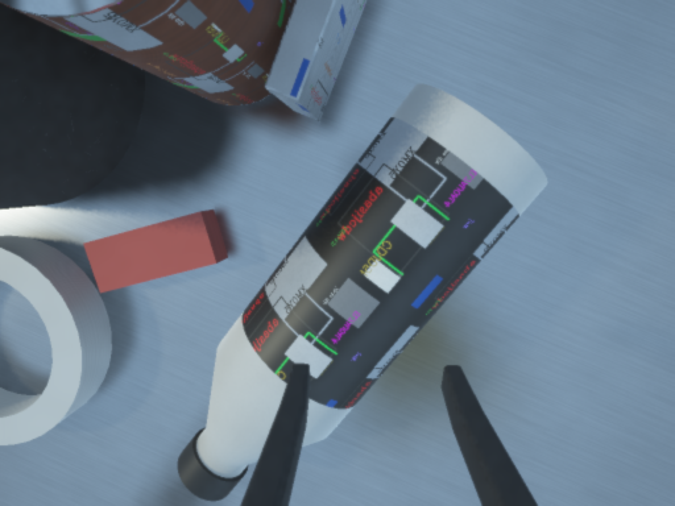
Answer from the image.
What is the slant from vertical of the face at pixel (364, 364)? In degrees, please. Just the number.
54
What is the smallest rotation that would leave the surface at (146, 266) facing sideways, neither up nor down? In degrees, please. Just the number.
90
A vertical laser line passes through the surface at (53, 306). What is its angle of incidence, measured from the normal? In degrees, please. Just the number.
0
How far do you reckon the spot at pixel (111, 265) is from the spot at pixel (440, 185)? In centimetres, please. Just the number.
16
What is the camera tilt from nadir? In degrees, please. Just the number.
11
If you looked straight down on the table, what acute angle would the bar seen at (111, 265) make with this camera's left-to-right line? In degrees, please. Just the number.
15
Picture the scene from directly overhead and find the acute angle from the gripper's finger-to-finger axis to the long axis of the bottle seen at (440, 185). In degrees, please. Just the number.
53
